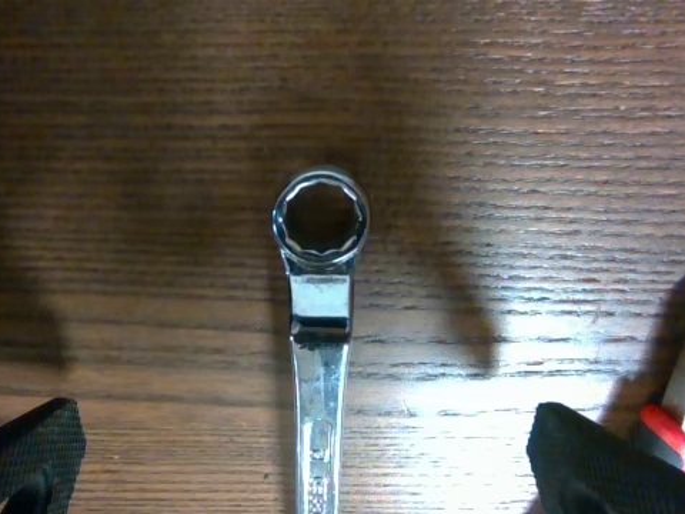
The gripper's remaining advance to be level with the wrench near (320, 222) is 2 cm.
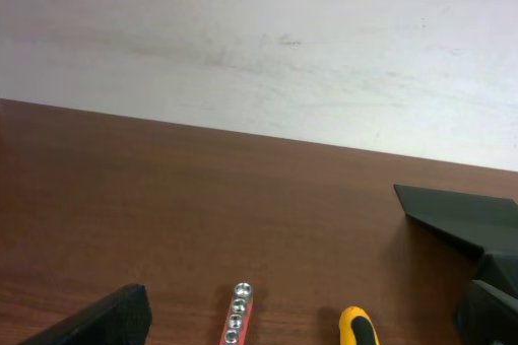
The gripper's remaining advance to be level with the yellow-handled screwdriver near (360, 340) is 10 cm.
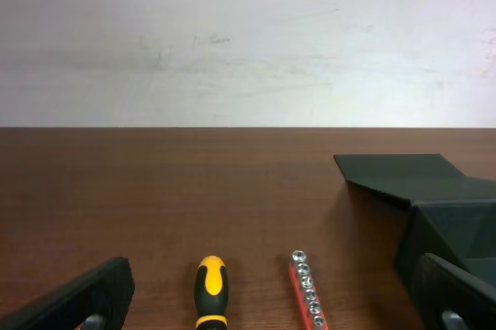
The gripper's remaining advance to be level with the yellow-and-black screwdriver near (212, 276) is 12 cm.
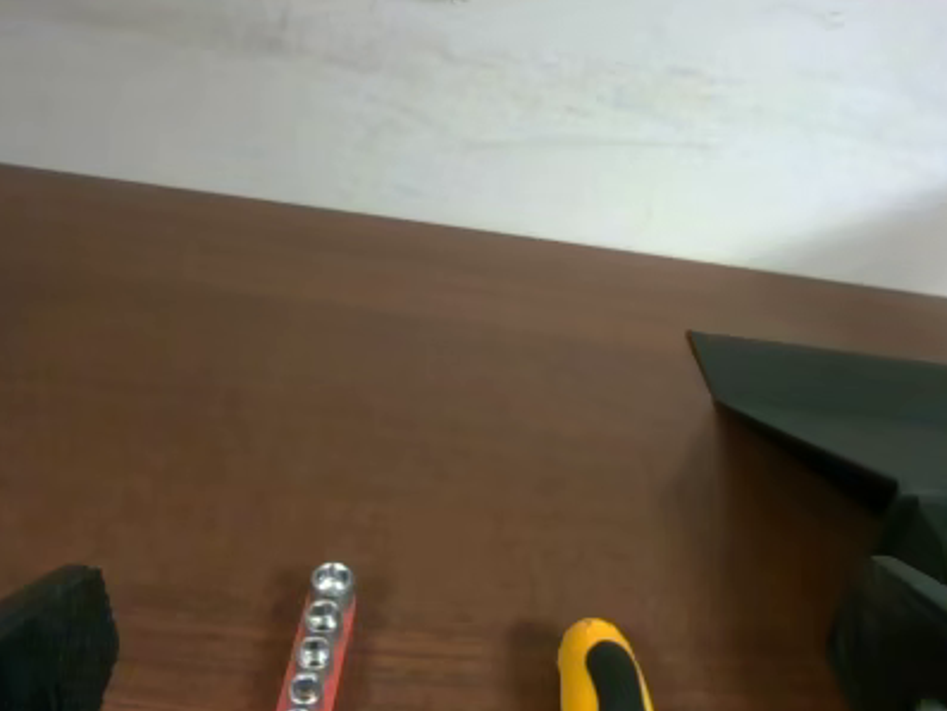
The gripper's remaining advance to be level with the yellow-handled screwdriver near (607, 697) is 10 cm.
